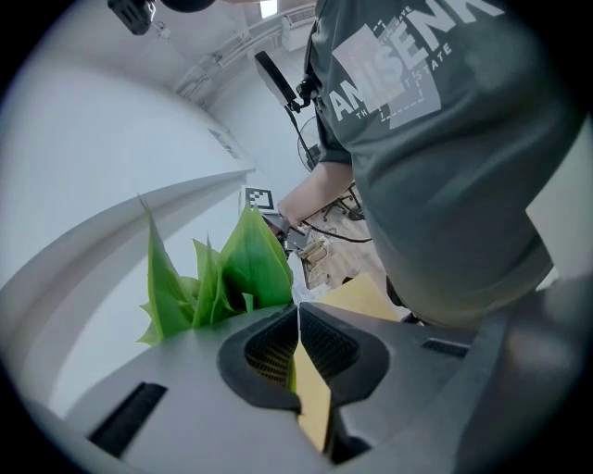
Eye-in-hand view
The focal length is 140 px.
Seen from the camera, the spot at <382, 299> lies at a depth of 15.9 inches.
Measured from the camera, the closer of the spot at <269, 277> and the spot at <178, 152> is the spot at <269, 277>.
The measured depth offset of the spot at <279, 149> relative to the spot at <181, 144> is 60.7 inches.
